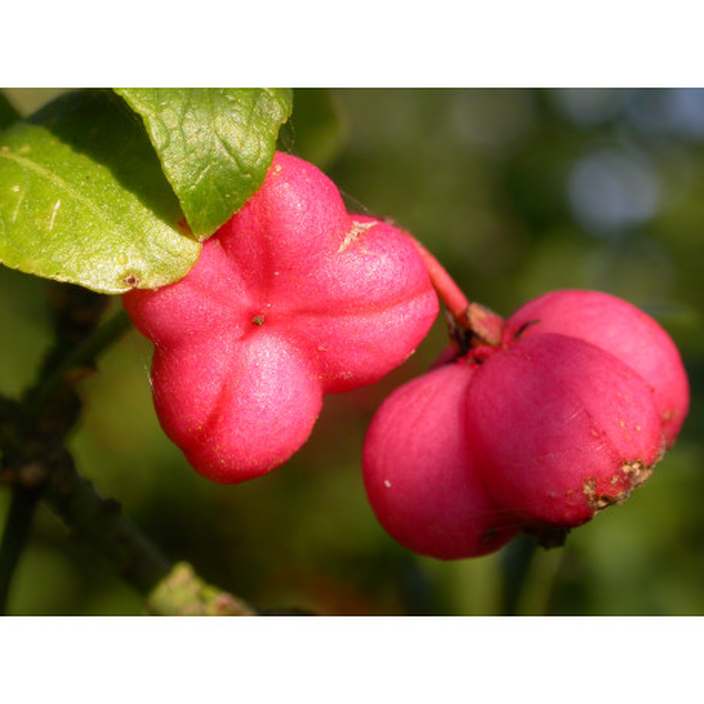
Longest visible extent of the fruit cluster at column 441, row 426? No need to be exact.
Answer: 2 cm
